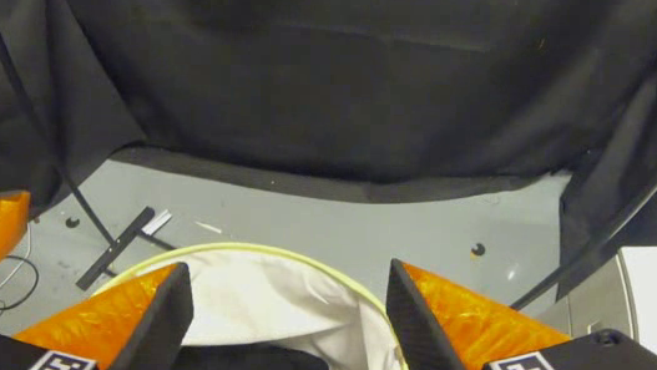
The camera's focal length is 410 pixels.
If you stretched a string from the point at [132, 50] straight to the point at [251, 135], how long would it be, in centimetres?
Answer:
41.0 centimetres
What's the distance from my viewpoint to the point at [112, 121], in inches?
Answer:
40.6 inches
